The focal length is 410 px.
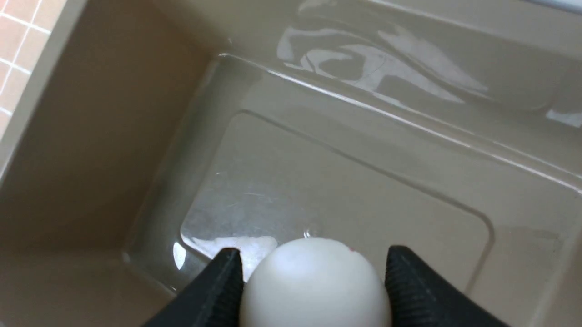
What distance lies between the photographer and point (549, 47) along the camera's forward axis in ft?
0.444

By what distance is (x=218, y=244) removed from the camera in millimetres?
260

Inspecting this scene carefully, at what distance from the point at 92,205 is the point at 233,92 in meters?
0.113

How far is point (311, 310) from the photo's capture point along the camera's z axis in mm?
93

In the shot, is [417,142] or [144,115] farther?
[144,115]

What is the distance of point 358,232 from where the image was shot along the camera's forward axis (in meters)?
0.228

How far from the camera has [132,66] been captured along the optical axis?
0.799 feet

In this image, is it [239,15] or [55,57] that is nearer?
[55,57]

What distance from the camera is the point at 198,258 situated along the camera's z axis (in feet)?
0.866

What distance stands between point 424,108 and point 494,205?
6.2 centimetres

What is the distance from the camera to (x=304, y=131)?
0.250m

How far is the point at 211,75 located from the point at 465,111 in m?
0.166

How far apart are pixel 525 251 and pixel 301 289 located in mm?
146

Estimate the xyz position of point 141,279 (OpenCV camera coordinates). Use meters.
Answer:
(-0.102, 0.070, 0.268)

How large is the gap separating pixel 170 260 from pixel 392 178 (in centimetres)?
15.3

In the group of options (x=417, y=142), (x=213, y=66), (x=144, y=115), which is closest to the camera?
(x=417, y=142)

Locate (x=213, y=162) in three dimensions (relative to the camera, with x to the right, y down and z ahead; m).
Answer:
(-0.057, -0.005, 0.272)

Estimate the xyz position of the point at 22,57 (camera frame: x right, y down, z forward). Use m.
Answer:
(-0.251, -0.103, 0.375)

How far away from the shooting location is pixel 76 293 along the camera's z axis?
0.767 feet

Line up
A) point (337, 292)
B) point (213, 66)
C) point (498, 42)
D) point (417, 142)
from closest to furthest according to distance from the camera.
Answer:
point (337, 292)
point (498, 42)
point (417, 142)
point (213, 66)

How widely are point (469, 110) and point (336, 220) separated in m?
0.091

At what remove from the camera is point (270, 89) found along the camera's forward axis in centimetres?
26.5

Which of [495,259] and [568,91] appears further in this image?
[495,259]
